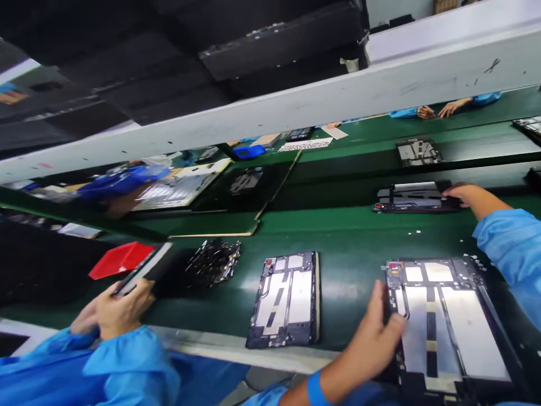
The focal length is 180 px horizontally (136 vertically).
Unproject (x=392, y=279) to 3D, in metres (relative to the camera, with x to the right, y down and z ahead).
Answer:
(0.220, 0.196, 0.283)

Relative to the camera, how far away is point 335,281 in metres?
0.441

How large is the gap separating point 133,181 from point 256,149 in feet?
3.111

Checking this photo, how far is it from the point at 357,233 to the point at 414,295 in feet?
0.859

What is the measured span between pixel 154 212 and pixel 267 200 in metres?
0.747

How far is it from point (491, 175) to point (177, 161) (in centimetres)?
202.5

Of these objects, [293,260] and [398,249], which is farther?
[293,260]

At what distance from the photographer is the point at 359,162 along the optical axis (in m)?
0.694

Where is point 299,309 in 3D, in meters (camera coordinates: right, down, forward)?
(0.063, 0.324, 0.424)

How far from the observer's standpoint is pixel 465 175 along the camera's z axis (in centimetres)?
38.0

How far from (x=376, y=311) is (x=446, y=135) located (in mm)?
944

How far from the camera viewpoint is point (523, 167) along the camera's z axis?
0.924ft

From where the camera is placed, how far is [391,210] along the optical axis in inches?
17.84

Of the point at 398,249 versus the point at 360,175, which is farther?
the point at 360,175

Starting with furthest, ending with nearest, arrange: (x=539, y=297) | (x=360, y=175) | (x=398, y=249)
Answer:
(x=360, y=175) → (x=398, y=249) → (x=539, y=297)

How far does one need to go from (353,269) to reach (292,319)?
0.190 meters

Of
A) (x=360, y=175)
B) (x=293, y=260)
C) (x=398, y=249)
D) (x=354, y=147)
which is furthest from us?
(x=354, y=147)

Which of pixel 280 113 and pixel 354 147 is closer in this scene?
pixel 280 113

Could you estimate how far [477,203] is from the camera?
229 mm

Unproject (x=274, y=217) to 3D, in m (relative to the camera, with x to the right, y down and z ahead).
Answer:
(0.021, 0.072, 0.725)

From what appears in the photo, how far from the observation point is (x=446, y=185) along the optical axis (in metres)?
0.397

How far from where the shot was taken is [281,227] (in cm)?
67.1

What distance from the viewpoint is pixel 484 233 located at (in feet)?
0.622
